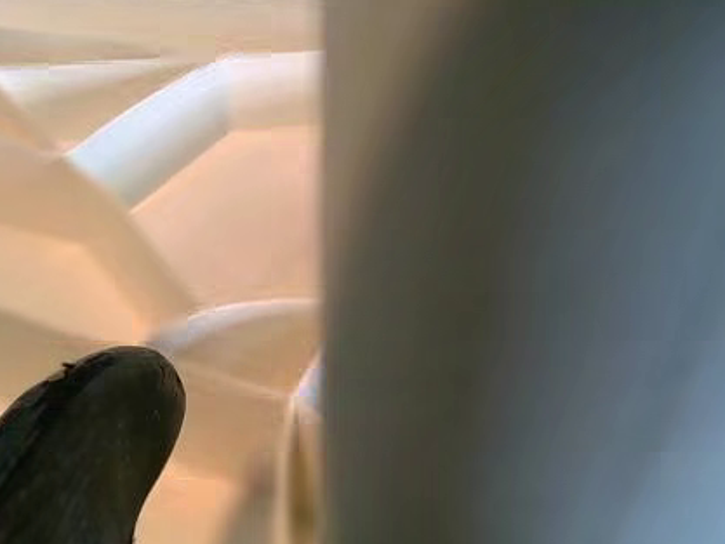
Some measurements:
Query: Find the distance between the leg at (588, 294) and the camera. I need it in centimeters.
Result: 5.9 centimeters
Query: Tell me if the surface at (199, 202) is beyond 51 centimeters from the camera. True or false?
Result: False
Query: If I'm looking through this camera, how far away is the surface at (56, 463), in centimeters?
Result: 6.5 centimeters
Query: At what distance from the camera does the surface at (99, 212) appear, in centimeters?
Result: 18.0 centimeters
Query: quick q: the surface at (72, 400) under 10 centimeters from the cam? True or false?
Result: True
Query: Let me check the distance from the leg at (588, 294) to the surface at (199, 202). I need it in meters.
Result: 0.167 meters
